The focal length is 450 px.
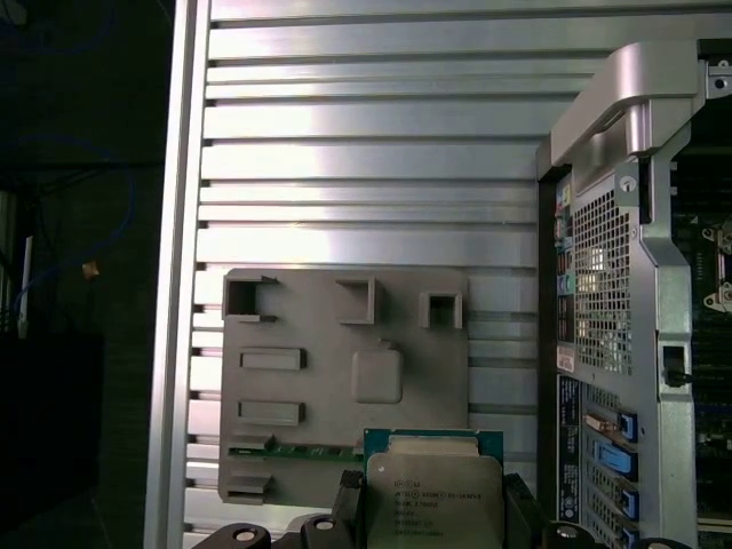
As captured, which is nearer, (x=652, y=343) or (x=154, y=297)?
(x=652, y=343)

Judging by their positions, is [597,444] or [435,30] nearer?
[597,444]

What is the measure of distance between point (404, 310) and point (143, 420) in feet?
3.83

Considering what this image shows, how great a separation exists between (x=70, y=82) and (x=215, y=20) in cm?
125.2

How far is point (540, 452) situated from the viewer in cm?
36.9

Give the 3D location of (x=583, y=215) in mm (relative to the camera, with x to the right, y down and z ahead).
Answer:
(154, -46, 319)

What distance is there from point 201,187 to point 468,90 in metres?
0.27

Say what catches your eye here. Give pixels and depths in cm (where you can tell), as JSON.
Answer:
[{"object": "grey plastic fixture plate", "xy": [344, 379]}, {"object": "cpu", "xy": [435, 493], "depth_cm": 12.7}]

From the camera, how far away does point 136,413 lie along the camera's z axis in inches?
50.48

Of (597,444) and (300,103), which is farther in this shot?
(300,103)

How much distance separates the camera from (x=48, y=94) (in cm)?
137.8

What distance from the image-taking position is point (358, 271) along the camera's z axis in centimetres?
40.8

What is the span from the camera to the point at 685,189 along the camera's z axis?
1.194 ft

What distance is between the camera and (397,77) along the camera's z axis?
0.42 metres

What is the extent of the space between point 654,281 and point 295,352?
0.27 meters

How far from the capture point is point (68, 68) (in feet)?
4.52

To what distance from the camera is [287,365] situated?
394 millimetres

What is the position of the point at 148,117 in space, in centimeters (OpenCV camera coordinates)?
(-65.2, -48.6, 134.0)
